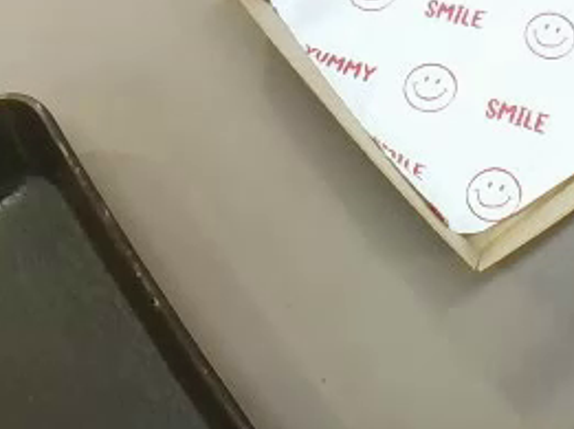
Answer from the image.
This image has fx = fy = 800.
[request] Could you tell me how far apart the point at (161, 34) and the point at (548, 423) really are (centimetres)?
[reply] 19.4 cm
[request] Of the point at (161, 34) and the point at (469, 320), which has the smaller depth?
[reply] the point at (469, 320)
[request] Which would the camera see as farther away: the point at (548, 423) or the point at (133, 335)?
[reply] the point at (133, 335)
